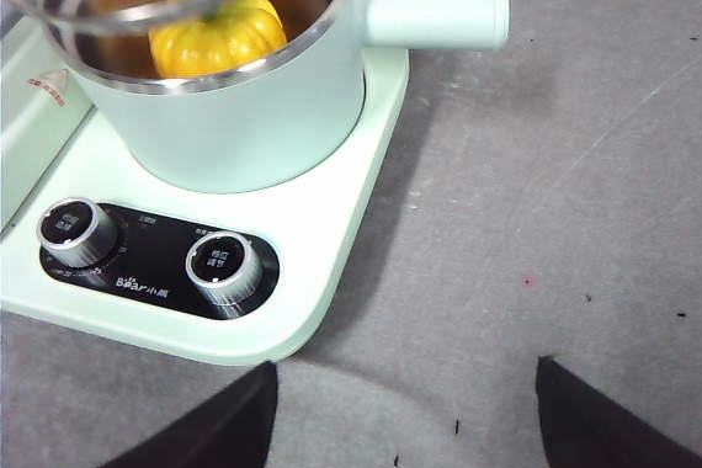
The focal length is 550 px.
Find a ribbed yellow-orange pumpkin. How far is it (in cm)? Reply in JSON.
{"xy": [216, 35], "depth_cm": 31.5}
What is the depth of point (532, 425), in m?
0.30
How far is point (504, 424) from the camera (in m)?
0.31
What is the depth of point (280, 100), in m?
0.28
